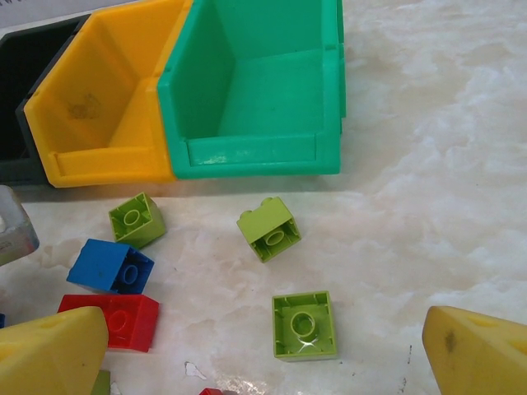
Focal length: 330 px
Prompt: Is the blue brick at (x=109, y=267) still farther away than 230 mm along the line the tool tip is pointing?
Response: No

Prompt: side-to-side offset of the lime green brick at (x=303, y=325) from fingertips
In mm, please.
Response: right: 22

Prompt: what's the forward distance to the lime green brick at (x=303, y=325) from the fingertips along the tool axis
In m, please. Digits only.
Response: 0.063

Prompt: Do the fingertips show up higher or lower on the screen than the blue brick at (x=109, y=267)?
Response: Lower

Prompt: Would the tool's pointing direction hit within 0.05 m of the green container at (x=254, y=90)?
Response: Yes

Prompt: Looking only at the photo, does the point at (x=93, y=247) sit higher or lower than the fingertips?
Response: Higher

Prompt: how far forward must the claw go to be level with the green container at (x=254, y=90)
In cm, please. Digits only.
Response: 25.9

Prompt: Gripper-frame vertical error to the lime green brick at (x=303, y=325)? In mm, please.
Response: down: 68

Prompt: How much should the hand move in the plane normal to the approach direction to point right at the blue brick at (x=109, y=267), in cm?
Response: left: 10.2, down: 5.9

